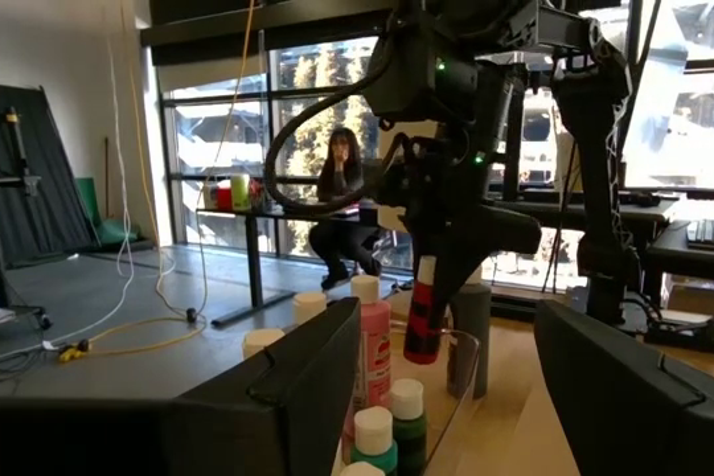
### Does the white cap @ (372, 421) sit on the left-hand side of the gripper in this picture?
yes

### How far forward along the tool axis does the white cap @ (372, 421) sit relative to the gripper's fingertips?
143 millimetres

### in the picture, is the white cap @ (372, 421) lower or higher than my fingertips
lower

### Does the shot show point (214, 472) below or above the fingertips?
below

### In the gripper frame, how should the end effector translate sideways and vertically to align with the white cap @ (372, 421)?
left: 35 millimetres; down: 166 millimetres

